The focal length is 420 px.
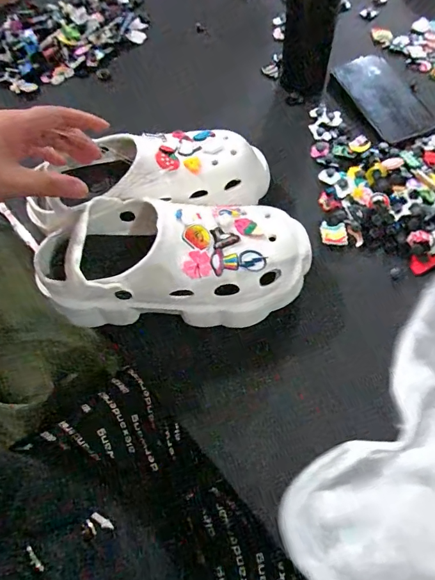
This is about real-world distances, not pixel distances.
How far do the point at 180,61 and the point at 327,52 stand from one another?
1.018ft

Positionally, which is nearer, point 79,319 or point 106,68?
point 79,319

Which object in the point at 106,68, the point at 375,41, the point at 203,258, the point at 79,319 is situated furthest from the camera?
the point at 106,68

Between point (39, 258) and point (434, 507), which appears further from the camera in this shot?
point (39, 258)

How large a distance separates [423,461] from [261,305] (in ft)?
0.647

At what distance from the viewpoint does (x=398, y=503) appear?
230mm

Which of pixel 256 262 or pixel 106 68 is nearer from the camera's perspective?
pixel 256 262

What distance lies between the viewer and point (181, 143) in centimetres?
45.5

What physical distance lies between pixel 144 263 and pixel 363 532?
25.4cm

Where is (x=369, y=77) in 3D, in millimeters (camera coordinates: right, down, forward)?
(211, -295, 578)

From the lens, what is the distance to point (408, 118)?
1.770 feet

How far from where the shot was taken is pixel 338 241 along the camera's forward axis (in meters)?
0.468

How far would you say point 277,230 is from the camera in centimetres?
39.7

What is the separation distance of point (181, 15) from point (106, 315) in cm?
61.3

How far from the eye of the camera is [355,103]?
55.6 centimetres

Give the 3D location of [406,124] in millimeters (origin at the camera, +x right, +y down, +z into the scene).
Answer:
(243, -213, 534)

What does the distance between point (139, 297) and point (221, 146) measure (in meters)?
0.189

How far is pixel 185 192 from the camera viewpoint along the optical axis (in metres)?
0.443

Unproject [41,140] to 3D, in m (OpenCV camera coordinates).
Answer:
(-0.165, -0.140, 0.390)

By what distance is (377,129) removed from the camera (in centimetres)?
53.2

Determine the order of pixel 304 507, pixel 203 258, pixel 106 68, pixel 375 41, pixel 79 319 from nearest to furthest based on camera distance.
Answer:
pixel 304 507 < pixel 203 258 < pixel 79 319 < pixel 375 41 < pixel 106 68

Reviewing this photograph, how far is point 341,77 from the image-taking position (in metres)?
0.568

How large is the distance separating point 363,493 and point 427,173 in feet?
1.305
